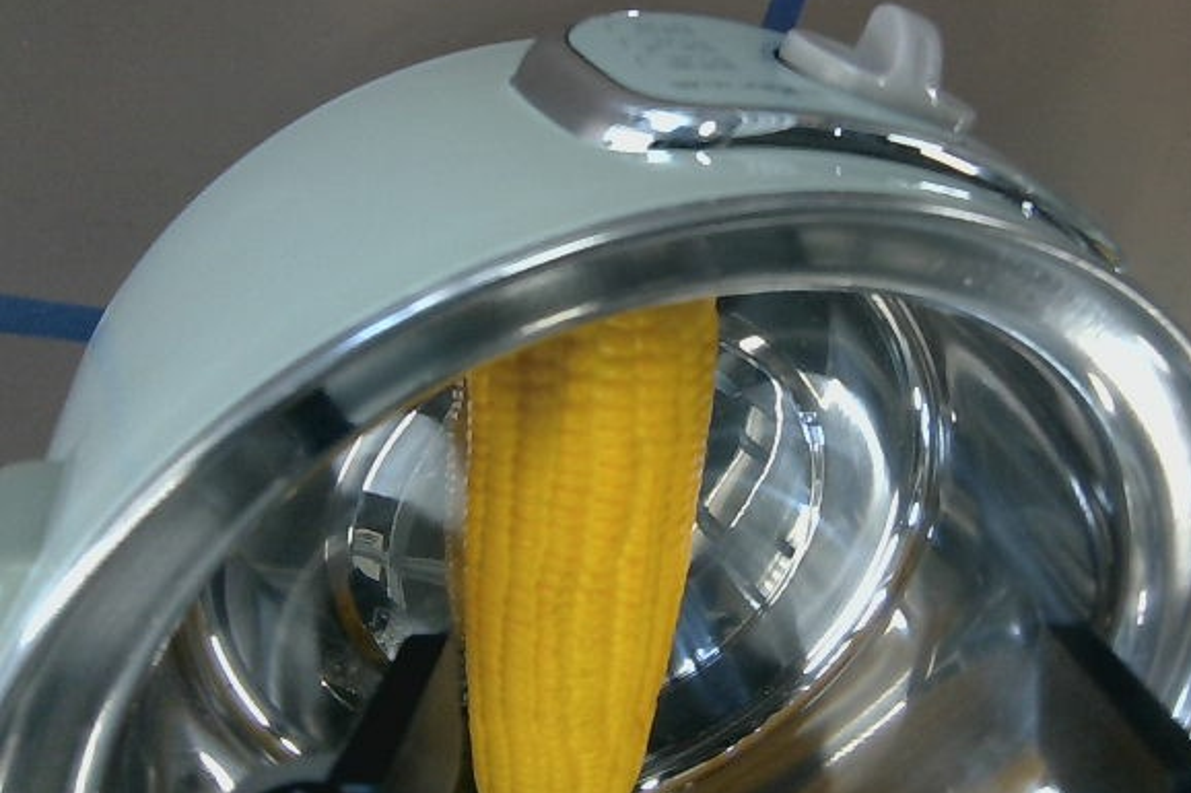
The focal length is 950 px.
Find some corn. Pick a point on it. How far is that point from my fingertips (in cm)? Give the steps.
Where the fingertips would meet: pixel (738, 650), depth ≈ 16.0 cm
Corn: pixel (588, 423), depth ≈ 17.6 cm
Ahead = object depth - fingertip depth = 17.6 - 16.0 = 1.6 cm
Right of the fingertips ≈ -2.7 cm
Down from the fingertips ≈ -3.6 cm
Total distance = √(ahead² + right² + down²) = √(1.6² + (-2.7)² + (-3.6)²) = 4.8 cm
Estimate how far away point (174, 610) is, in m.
0.124
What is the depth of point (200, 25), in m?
0.217
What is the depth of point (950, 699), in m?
0.264
